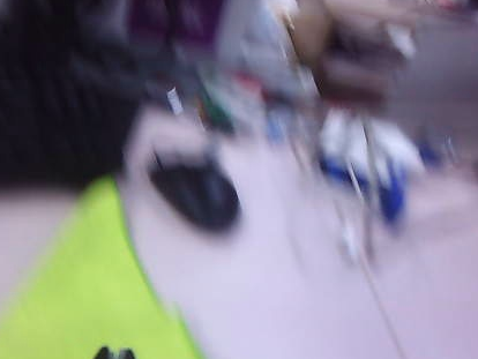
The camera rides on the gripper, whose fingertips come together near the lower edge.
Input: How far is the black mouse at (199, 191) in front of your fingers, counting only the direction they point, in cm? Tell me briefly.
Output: Around 31.9 centimetres forward.
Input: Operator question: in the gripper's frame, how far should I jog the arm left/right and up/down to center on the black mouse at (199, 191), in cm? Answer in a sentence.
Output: Move 3.4 centimetres to the right and 17.8 centimetres down.
